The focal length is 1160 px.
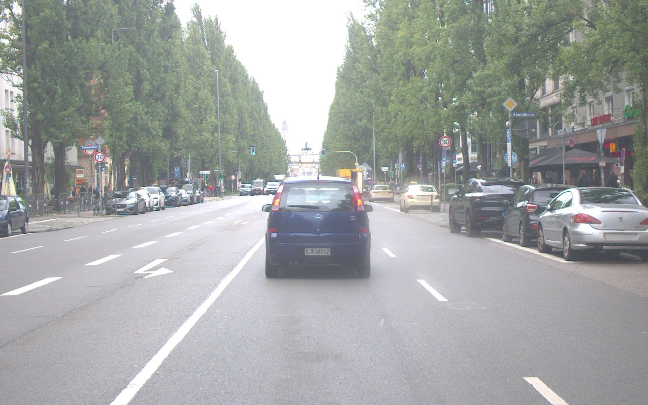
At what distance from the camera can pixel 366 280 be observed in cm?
1774

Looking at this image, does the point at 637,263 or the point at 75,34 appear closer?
the point at 637,263

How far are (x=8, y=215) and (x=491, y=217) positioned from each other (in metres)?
17.4

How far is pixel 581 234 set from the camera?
21805mm

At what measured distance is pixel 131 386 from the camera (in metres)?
8.53

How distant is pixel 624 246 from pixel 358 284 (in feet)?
21.1

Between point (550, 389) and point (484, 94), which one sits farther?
point (484, 94)

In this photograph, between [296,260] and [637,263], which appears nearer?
[296,260]

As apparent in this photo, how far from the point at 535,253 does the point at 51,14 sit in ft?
151

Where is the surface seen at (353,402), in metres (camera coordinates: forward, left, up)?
(8.05, -0.22, -1.41)

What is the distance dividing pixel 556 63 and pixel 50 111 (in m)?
38.1

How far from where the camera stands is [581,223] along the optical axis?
2179 cm

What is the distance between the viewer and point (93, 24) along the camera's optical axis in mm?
71685

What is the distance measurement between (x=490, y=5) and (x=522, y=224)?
110ft

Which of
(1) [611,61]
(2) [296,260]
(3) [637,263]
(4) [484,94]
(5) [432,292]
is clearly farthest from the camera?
(4) [484,94]

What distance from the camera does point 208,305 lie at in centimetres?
1416

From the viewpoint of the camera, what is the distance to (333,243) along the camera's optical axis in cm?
1740

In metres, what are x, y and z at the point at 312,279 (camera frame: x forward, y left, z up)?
(17.84, 0.15, -1.25)

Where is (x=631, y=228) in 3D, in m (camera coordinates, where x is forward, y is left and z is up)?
(21.39, -5.74, -0.55)

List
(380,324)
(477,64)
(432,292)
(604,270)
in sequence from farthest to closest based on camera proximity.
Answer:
(477,64)
(604,270)
(432,292)
(380,324)

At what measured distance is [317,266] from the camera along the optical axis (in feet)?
59.7

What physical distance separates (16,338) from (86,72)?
190 ft

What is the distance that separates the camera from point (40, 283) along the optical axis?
17.9 metres
